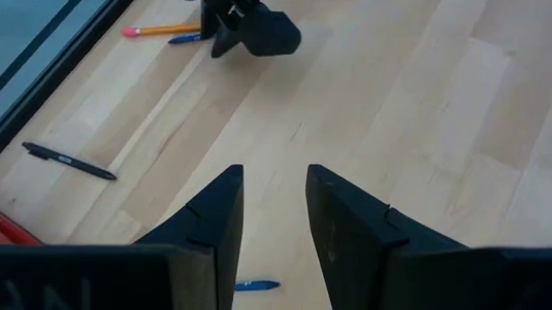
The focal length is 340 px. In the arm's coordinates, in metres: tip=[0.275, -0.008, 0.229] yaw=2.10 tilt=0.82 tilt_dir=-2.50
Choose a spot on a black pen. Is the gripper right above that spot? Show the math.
Black pen: at (38, 150)
Going straight down, the gripper lands at: (286, 257)
Offset right in the picture ≈ -0.303 m
Offset up in the picture ≈ 0.127 m
Picture right, in the arm's axes = (cos(yaw), sin(yaw)) = (cos(2.10), sin(2.10)) = (-0.505, 0.863)
Picture up, in the arm's axes = (-sin(yaw), cos(yaw)) = (-0.863, -0.505)
Move = offset right × picture right + offset up × picture up = -0.303 × (-0.505, 0.863) + 0.127 × (-0.863, -0.505) = (0.043, -0.326) m
New position = tip + move = (0.275, -0.008) + (0.043, -0.326) = (0.318, -0.334) m
Length of the move = √(0.043² + (-0.326)²) = 0.329 m
Lined up (within 0.02 m)? 0.329 ≥ 0.02, so no
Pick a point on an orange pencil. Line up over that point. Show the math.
Orange pencil: at (132, 31)
Going straight down, the gripper lands at: (286, 257)
Offset right in the picture ≈ -0.200 m
Offset up in the picture ≈ 0.300 m
Picture right, in the arm's axes = (cos(yaw), sin(yaw)) = (cos(2.10), sin(2.10)) = (-0.505, 0.863)
Picture up, in the arm's axes = (-sin(yaw), cos(yaw)) = (-0.863, -0.505)
Move = offset right × picture right + offset up × picture up = -0.200 × (-0.505, 0.863) + 0.300 × (-0.863, -0.505) = (-0.158, -0.324) m
New position = tip + move = (0.275, -0.008) + (-0.158, -0.324) = (0.117, -0.332) m
Length of the move = √((-0.158)² + (-0.324)²) = 0.360 m
Lined up to begin with (within 0.02 m)? 0.360 ≥ 0.02, so no
